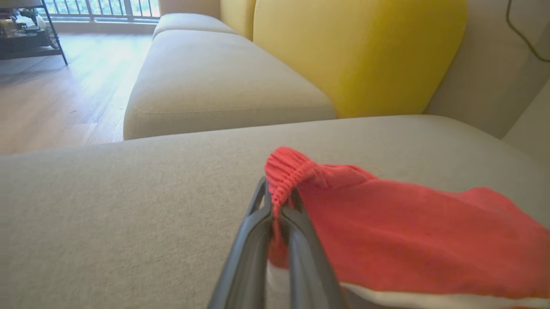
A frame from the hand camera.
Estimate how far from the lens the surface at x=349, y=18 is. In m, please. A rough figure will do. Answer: 0.58 metres.
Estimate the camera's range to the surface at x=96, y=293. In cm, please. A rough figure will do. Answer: 14 centimetres.
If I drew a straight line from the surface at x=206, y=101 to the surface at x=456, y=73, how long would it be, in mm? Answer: 731 millimetres.
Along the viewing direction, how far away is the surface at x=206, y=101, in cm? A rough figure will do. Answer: 49 centimetres.
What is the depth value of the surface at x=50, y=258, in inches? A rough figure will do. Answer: 6 inches.
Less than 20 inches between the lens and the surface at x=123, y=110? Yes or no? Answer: No.
